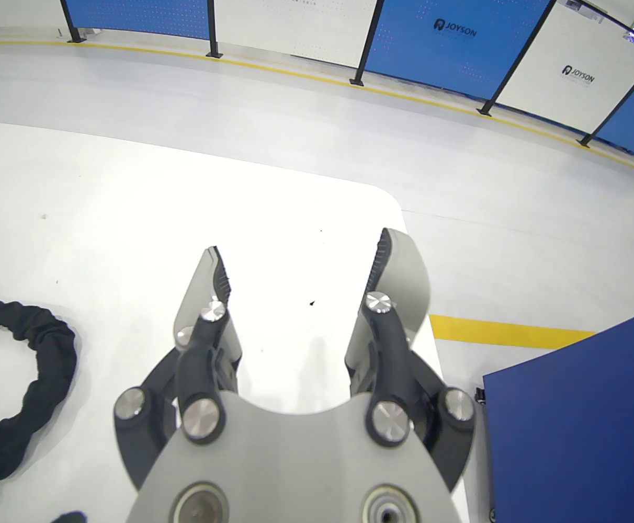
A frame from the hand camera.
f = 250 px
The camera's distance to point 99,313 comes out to 23 centimetres.
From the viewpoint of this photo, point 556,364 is 64 centimetres away.
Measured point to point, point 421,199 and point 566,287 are 91 centimetres apart.
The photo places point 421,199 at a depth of 150 centimetres.
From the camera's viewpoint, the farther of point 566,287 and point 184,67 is point 184,67.
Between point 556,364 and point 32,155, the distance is 116 centimetres.
